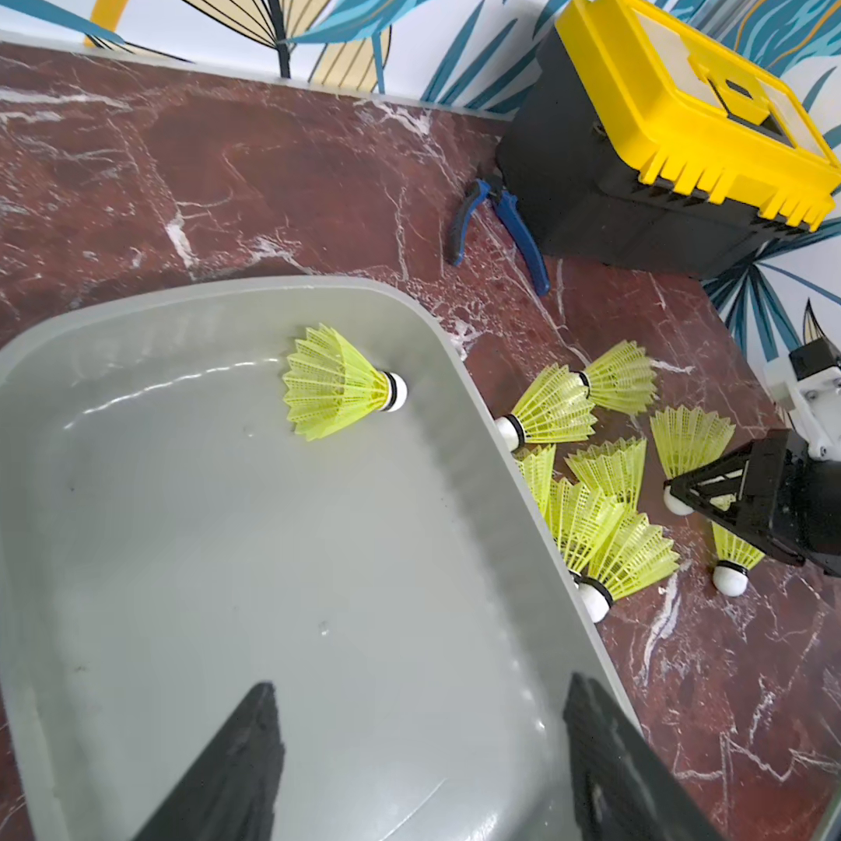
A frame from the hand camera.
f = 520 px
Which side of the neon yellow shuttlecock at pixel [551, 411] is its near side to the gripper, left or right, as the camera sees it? Left.
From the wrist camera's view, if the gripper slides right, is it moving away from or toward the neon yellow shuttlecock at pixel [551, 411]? Toward.
